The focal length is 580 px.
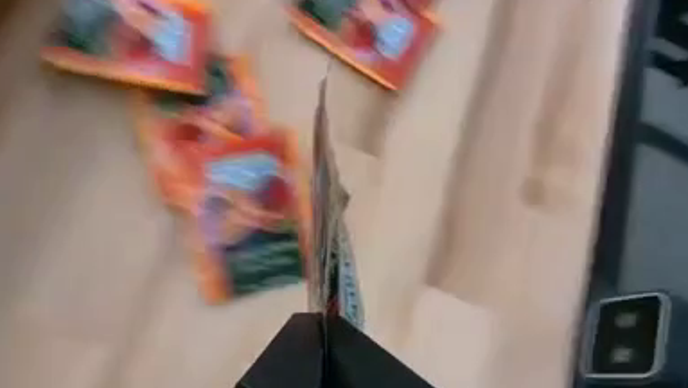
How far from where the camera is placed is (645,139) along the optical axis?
39.9 centimetres

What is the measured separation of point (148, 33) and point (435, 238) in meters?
0.183

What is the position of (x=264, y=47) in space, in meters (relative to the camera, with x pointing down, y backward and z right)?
(-0.079, -0.323, -0.044)

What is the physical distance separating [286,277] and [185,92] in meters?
0.106

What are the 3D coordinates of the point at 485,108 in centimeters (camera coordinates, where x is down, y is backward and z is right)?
(-4.9, -36.2, 8.2)

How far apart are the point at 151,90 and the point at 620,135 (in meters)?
0.289

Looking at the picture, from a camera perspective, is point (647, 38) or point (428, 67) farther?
point (647, 38)

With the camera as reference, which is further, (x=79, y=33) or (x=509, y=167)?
(x=509, y=167)

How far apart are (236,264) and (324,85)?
108 mm

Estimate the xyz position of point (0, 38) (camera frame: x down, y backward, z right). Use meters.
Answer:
(-0.075, -0.269, -0.165)

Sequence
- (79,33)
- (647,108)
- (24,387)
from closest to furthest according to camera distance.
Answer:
(24,387) < (79,33) < (647,108)

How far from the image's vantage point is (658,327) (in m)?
0.288

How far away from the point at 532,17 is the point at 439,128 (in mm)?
116

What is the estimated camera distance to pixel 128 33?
287mm

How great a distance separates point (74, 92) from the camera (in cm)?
27.6

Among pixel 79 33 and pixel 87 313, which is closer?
pixel 87 313

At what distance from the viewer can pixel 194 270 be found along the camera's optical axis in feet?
0.874

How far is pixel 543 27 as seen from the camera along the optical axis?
0.403 meters

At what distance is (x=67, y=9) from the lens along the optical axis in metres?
0.284

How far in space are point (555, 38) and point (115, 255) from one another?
0.309 m

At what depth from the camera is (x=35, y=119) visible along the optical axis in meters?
0.265

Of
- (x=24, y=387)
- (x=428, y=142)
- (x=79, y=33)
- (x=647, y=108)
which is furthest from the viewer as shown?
(x=647, y=108)

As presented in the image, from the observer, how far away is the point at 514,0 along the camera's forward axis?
40.2 cm
